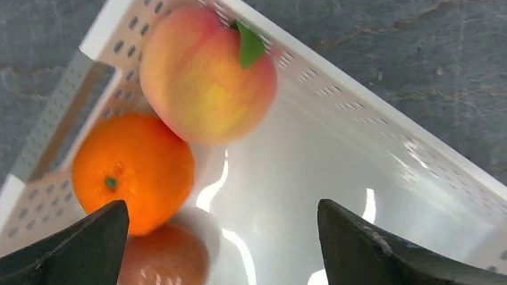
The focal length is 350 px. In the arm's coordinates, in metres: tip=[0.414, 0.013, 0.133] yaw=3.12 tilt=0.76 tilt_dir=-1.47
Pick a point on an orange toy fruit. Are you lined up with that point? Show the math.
Orange toy fruit: at (130, 160)
Where the gripper would land if lowered vertically: (240, 166)
Gap right in the image ≈ -0.056 m
Gap up in the image ≈ 0.014 m
Image right, in the arm's axes = (cos(yaw), sin(yaw)) = (cos(3.12), sin(3.12)) = (-1.000, 0.022)
Image up, in the arm's axes = (-sin(yaw), cos(yaw)) = (-0.022, -1.000)
Move = gap right × image right + gap up × image up = -0.056 × (-1.000, 0.022) + 0.014 × (-0.022, -1.000) = (0.056, -0.015) m
Goal = tip + move = (0.414, 0.013) + (0.056, -0.015) = (0.470, -0.002) m
Distance to move = √(0.056² + (-0.015)²) = 0.058 m
Lined up (within 0.02 m)? 0.058 ≥ 0.02, so no
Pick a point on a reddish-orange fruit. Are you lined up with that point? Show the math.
Reddish-orange fruit: at (164, 272)
Where the gripper would land if lowered vertically: (240, 166)
Gap right in the image ≈ -0.047 m
Gap up in the image ≈ -0.063 m
Image right, in the arm's axes = (cos(yaw), sin(yaw)) = (cos(3.12), sin(3.12)) = (-1.000, 0.022)
Image up, in the arm's axes = (-sin(yaw), cos(yaw)) = (-0.022, -1.000)
Move = gap right × image right + gap up × image up = -0.047 × (-1.000, 0.022) + (-0.063) × (-0.022, -1.000) = (0.048, 0.062) m
Goal = tip + move = (0.414, 0.013) + (0.048, 0.062) = (0.462, 0.075) m
Distance to move = √(0.048² + 0.062²) = 0.078 m
Lined up (within 0.02 m)? 0.078 ≥ 0.02, so no
